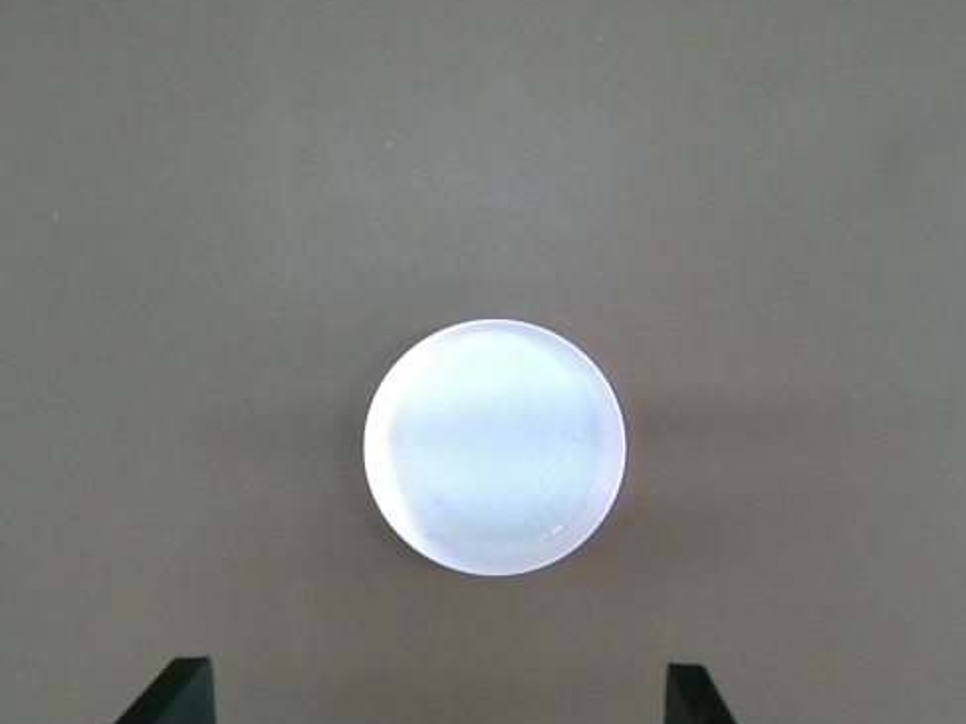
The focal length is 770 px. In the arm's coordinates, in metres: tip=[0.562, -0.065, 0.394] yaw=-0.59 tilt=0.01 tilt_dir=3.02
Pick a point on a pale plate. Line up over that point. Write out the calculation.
Pale plate: pixel (492, 443)
Going straight down, the gripper lands at: (479, 420)
Offset right in the picture ≈ 0.008 m
Offset up in the picture ≈ -0.016 m
Picture right, in the arm's axes = (cos(yaw), sin(yaw)) = (cos(-0.59), sin(-0.59)) = (0.831, -0.556)
Picture up, in the arm's axes = (-sin(yaw), cos(yaw)) = (0.556, 0.831)
Move = offset right × picture right + offset up × picture up = 0.008 × (0.831, -0.556) + (-0.016) × (0.556, 0.831) = (-0.002, -0.018) m
Target = tip + move = (0.562, -0.065) + (-0.002, -0.018) = (0.560, -0.083) m
Distance to move = √((-0.002)² + (-0.018)²) = 0.018 m
Lined up to begin with (within 0.02 m)? 0.018 < 0.02, so yes
